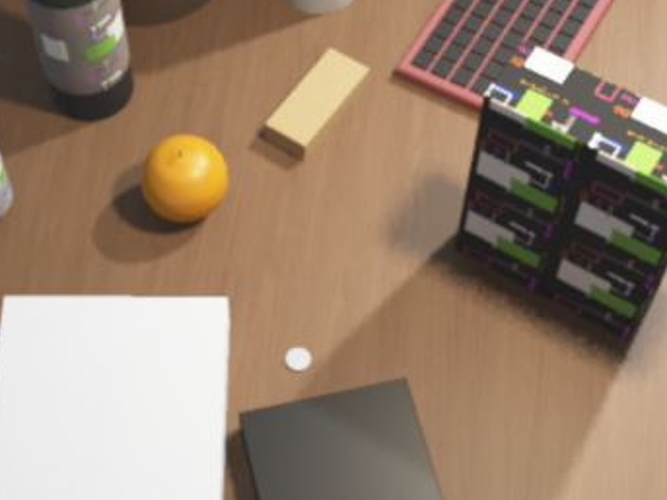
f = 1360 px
The box at <104, 460> — depth?
(a) 45 cm (b) 98 cm (c) 30 cm (d) 66 cm
-> (b)
i need the depth for pixel <498, 339>
(a) 218 cm (b) 109 cm (c) 435 cm
-> (b)
How far do you reckon the box at <104, 460> is from pixel <557, 24>?
(a) 32 cm (b) 56 cm
-> (b)
